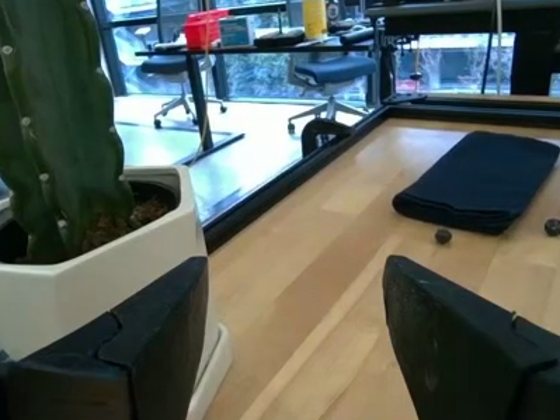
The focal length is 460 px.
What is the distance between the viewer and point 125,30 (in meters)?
3.90

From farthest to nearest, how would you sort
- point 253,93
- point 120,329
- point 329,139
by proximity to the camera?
point 253,93 → point 329,139 → point 120,329

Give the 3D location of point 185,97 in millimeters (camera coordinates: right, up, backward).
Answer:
(-741, 880, -3508)

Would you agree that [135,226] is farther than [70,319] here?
Yes

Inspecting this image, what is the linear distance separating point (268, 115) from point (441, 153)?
300.0 centimetres

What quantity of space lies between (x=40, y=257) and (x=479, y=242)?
0.37 m

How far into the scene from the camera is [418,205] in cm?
48.0

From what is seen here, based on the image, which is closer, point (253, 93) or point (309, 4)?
point (309, 4)

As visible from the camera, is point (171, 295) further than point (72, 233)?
No

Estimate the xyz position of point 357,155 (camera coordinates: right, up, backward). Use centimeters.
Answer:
(10.9, 7.9, -65.6)

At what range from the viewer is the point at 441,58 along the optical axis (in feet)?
9.51

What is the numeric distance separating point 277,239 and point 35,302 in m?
0.29

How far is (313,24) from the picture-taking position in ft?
6.90

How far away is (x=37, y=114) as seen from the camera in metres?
0.21

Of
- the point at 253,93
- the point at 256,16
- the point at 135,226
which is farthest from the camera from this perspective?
the point at 253,93

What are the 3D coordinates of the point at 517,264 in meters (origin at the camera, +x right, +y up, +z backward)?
(0.204, -0.047, -0.402)

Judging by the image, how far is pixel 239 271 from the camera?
429mm

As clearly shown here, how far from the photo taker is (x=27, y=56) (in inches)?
7.80

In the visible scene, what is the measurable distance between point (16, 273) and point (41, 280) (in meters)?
0.01

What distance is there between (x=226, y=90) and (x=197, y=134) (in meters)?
0.76

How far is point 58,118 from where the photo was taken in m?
0.22

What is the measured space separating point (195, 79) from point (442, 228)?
2.48 metres

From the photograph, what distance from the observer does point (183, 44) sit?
2308mm
